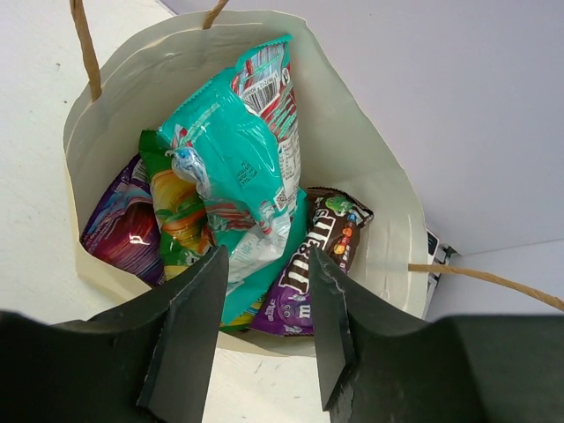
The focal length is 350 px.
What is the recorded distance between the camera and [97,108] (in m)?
0.172

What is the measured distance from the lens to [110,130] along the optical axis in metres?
0.211

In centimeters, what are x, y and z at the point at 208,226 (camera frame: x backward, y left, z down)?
(-24.1, 5.2, 0.7)

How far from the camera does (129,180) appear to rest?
282 millimetres

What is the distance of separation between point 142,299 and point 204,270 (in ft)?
0.083

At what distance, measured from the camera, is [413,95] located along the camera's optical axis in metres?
0.420

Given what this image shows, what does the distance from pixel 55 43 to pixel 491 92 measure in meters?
0.507

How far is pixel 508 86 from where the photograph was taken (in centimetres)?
35.8

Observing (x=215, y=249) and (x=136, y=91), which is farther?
(x=136, y=91)

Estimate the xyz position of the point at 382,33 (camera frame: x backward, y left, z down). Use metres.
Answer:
(-0.379, -0.110, -0.204)

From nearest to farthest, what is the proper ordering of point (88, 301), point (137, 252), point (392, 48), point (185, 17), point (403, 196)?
point (185, 17), point (403, 196), point (137, 252), point (88, 301), point (392, 48)

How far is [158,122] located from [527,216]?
49.1 cm

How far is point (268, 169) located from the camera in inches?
7.51

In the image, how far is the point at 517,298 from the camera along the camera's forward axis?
47.7cm

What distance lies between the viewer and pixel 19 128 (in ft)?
1.224

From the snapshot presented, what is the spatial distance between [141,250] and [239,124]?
0.143 m

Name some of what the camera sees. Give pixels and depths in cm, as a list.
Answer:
- purple-brown candy packet (296, 284): 24.8 cm
- teal-white packet (239, 150): 18.5 cm

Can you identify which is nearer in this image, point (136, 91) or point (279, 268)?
point (136, 91)
